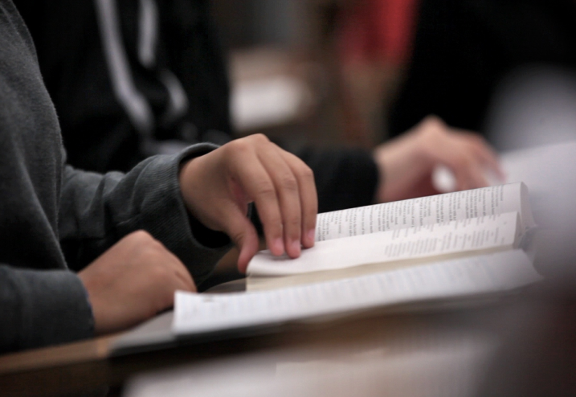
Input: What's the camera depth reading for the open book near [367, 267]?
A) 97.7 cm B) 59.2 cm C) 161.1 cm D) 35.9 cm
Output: B
